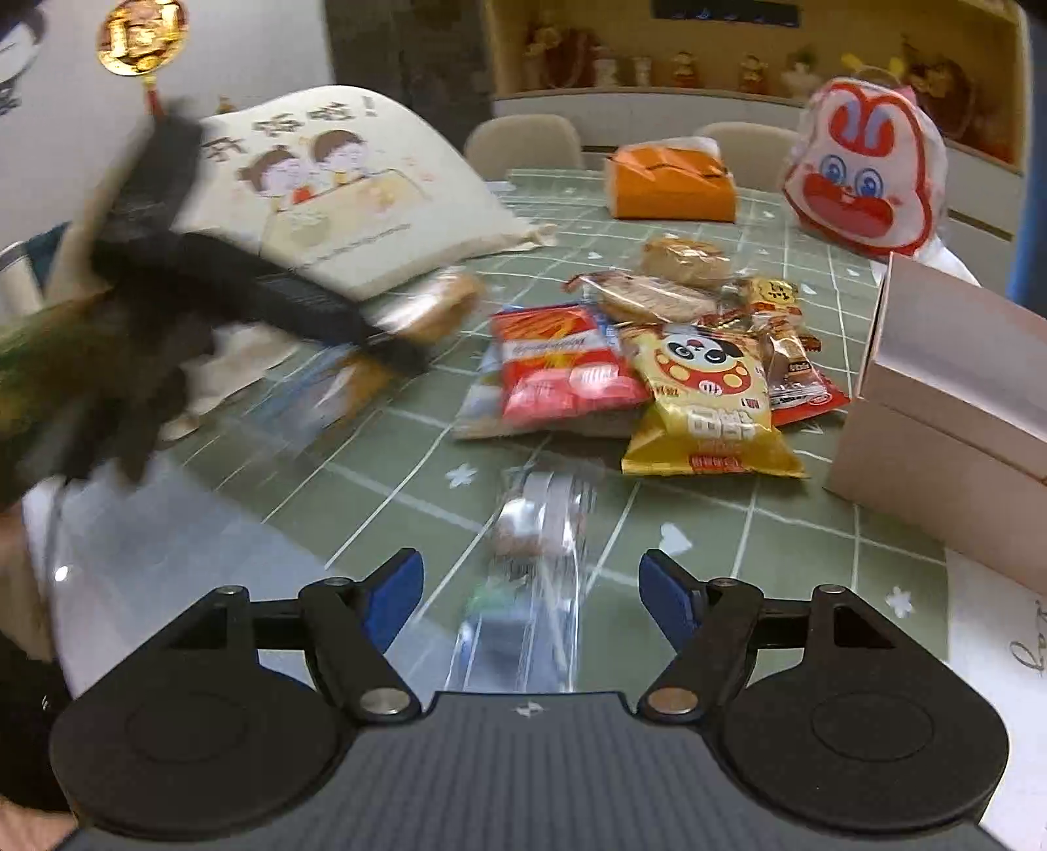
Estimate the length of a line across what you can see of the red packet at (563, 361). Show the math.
Actual size ≈ 5.7 cm
Endpoints: (502, 369), (620, 354)
Apparent size = sqrt((620 - 502)^2 + (369 - 354)^2) = 119 px
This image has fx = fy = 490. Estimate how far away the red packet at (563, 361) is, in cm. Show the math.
Depth = focal length * actual size / apparent size = 490 * 5.7 / 119 = 23.5 cm
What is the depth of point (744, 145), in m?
0.87
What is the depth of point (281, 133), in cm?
33.1
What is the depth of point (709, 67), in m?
1.11
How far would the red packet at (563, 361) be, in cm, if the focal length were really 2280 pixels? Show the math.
Depth = focal length * actual size / apparent size = 2280 * 5.7 / 119 = 109.2 cm
